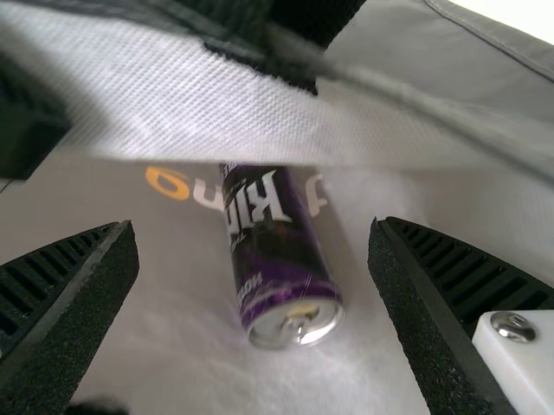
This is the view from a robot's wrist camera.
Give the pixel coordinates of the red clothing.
This photo doesn't show any red clothing.

What distance separates the can from the camera? Reply in plain English.
The estimated depth of the can from the camera is 195 mm.

what depth is the spot at (x=461, y=354) at
Reply in plain English.
From where the picture was taken, the spot at (x=461, y=354) is about 62 mm away.

